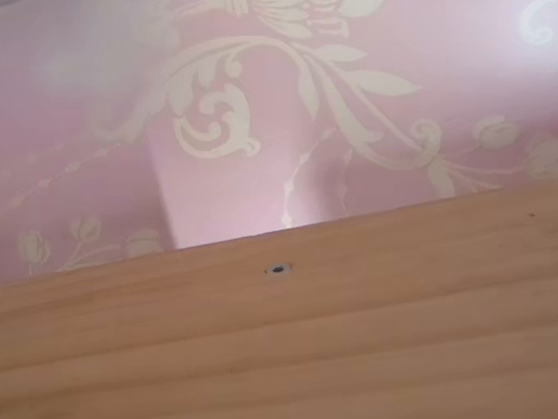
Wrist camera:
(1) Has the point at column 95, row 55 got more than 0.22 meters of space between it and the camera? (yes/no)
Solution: yes
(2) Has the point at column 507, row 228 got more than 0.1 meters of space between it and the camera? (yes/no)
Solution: yes
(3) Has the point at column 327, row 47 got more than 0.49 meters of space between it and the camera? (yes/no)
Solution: no
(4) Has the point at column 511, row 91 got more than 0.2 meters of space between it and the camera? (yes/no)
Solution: yes
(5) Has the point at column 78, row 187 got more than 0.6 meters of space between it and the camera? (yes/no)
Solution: no
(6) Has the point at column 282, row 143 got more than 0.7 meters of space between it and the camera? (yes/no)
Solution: no
